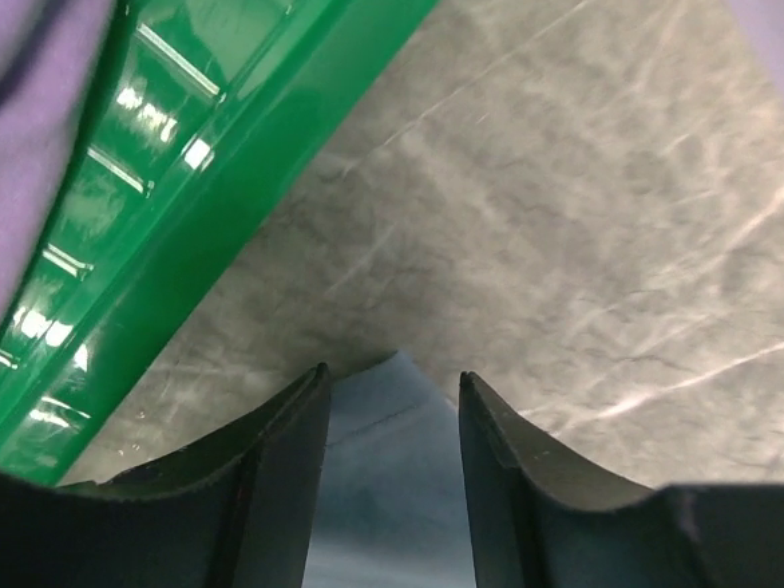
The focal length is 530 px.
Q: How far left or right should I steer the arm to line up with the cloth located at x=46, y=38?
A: 2.7 inches left
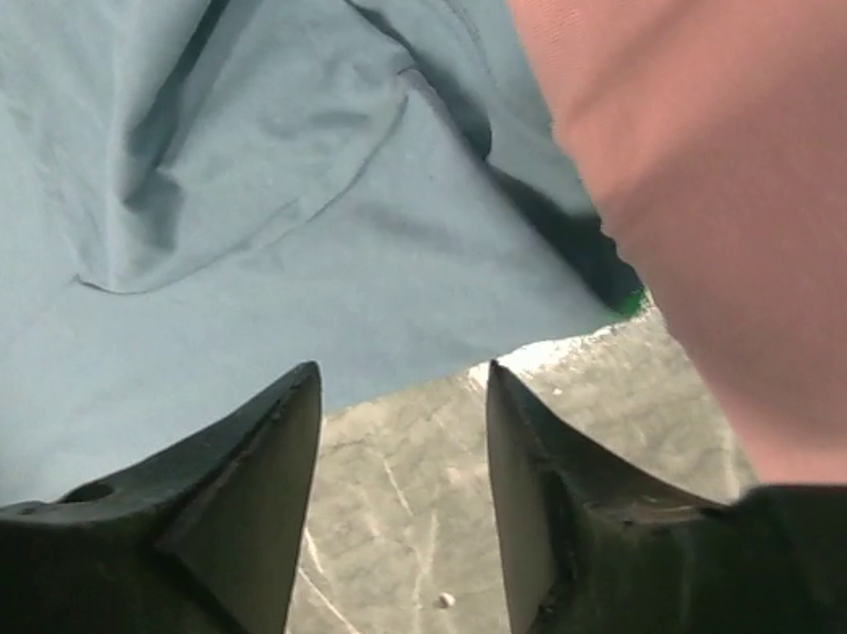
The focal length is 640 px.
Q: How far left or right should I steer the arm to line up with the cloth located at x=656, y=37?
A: 1.9 inches right
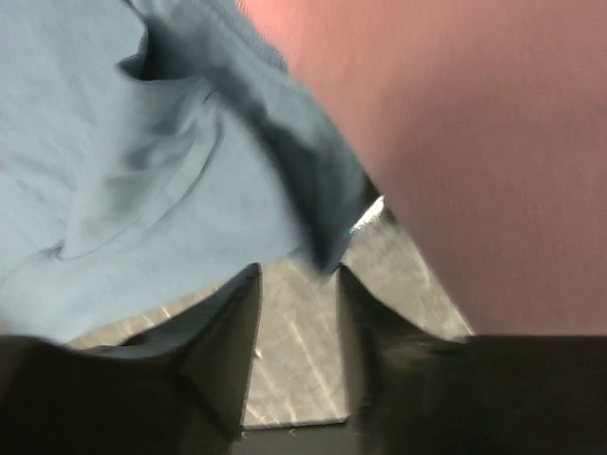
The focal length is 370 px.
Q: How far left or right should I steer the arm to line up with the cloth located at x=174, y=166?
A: 2.5 inches left
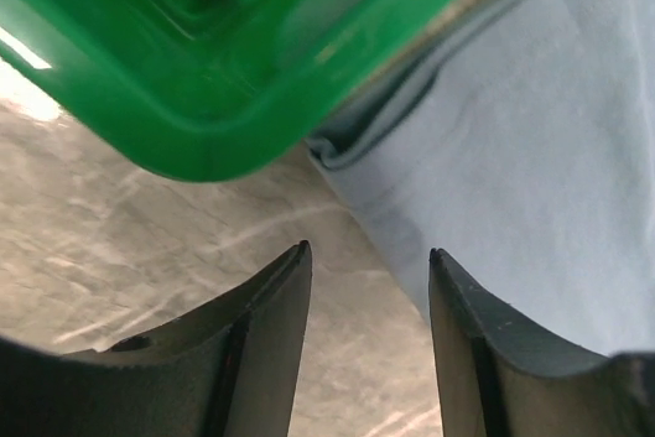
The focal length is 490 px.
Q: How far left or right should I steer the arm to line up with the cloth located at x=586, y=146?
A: 3.5 inches right
